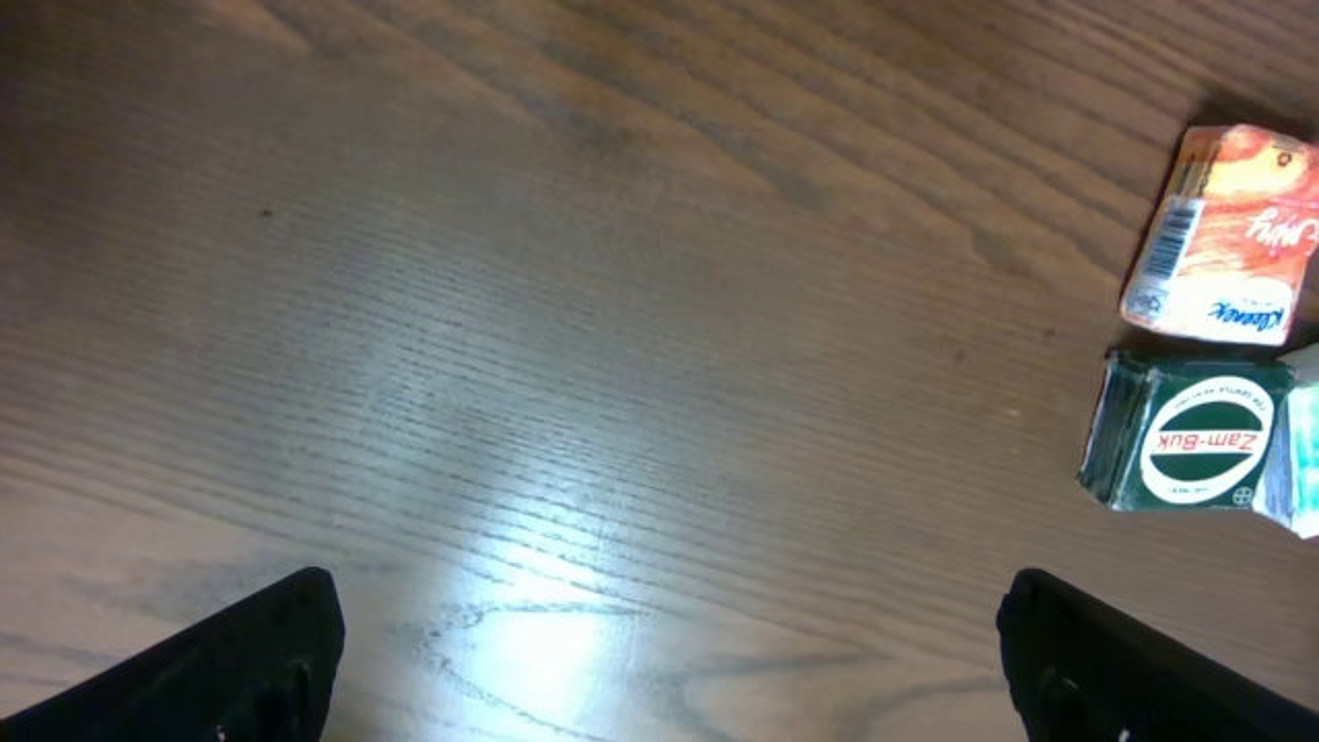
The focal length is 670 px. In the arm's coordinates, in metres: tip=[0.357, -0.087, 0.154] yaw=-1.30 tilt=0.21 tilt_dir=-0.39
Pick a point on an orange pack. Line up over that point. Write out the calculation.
Orange pack: at (1233, 227)
Spot straight below the gripper: (605, 336)
Gap right in the image ≈ 0.220 m
Gap up in the image ≈ 0.043 m
Image right, in the arm's axes = (cos(yaw), sin(yaw)) = (cos(-1.30), sin(-1.30)) = (0.267, -0.964)
Image up, in the arm's axes = (-sin(yaw), cos(yaw)) = (0.964, 0.267)
Move = gap right × image right + gap up × image up = 0.220 × (0.267, -0.964) + 0.043 × (0.964, 0.267) = (0.100, -0.201) m
New position = tip + move = (0.357, -0.087) + (0.100, -0.201) = (0.457, -0.288) m
Distance to move = √(0.100² + (-0.201)²) = 0.225 m
Lined up before the move (within 0.02 m)? 0.225 ≥ 0.02, so no
